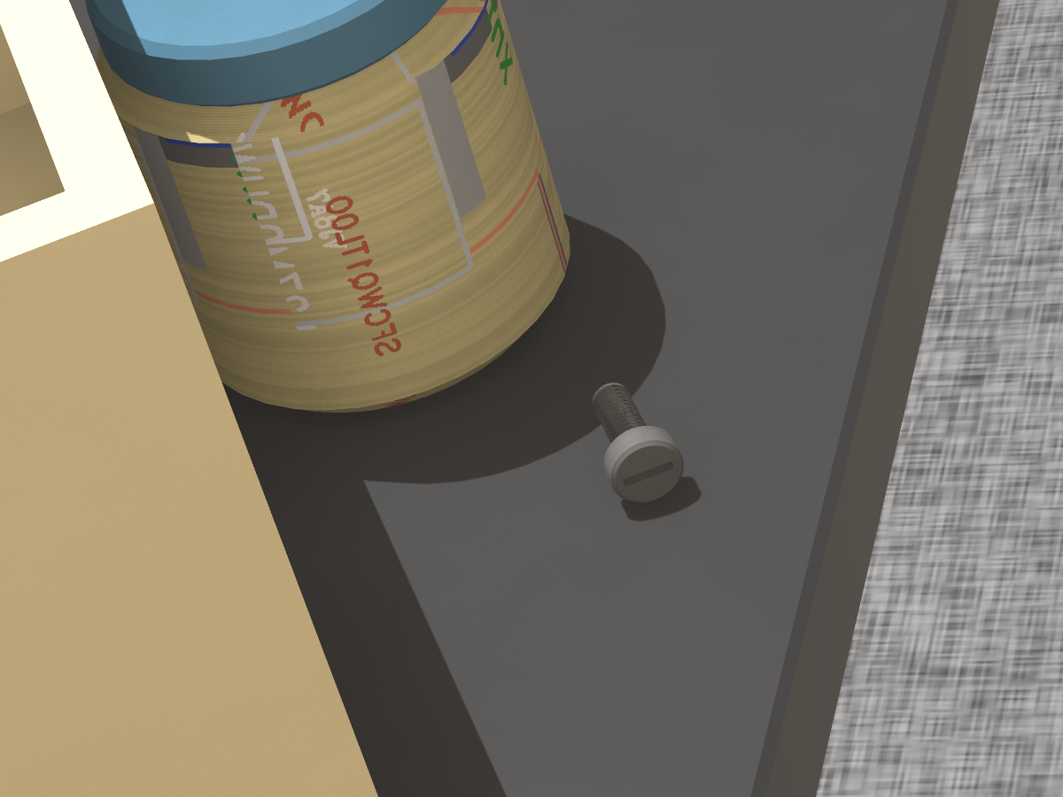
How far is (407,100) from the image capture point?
79.1cm

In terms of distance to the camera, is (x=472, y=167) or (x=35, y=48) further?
(x=472, y=167)

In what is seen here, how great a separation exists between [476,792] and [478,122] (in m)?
0.145

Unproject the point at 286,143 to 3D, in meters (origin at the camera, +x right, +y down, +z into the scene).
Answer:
(-0.048, -0.051, 0.787)

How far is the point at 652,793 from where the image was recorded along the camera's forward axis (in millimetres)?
731

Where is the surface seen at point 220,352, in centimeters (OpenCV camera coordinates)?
(-6.6, -1.0, 83.9)

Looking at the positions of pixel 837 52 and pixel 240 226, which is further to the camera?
pixel 837 52

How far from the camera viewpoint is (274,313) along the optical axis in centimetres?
81.8

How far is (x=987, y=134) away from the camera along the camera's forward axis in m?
1.963

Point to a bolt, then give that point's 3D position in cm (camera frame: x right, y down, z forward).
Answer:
[635, 448], at (2.1, 1.0, 78.4)

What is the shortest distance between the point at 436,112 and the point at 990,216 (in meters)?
1.141

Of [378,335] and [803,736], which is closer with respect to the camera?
[803,736]

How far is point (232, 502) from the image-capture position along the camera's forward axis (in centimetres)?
55.0

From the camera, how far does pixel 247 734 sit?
0.574m

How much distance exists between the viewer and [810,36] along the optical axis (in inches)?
35.62

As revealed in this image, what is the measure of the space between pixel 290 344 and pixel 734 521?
0.104 metres

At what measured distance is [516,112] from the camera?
2.697ft
